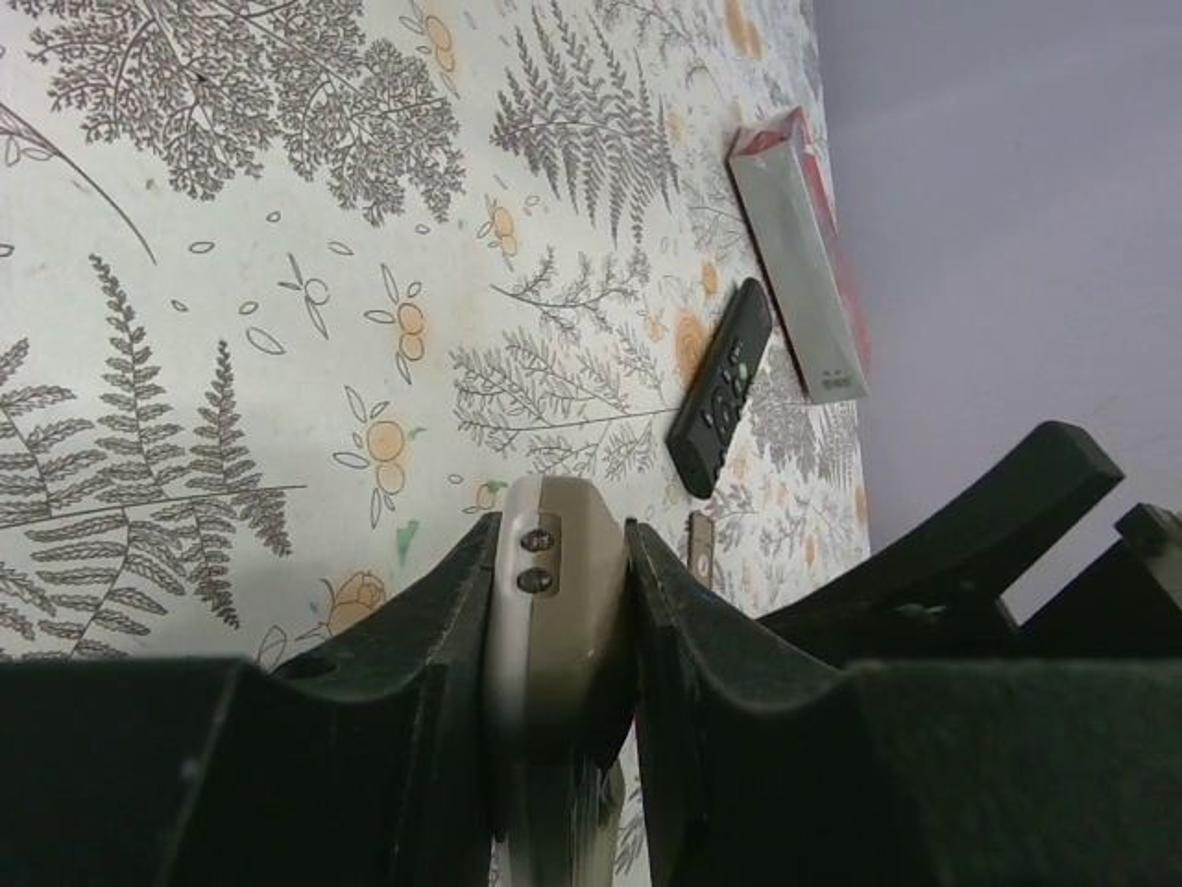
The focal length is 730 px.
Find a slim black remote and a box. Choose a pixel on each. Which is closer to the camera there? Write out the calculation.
Slim black remote: pixel (711, 411), depth ≈ 34.7 cm
Box: pixel (772, 157), depth ≈ 42.1 cm
Comparison: 34.7 < 42.1
Answer: slim black remote
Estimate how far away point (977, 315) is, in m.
0.664
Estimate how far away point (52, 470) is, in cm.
12.7
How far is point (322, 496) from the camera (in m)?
0.174
